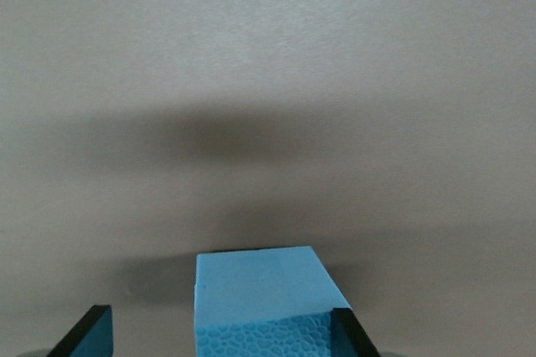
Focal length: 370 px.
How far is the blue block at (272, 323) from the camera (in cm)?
14.1
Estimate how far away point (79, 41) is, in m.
0.169
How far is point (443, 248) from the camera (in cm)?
19.7
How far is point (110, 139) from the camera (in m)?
0.181
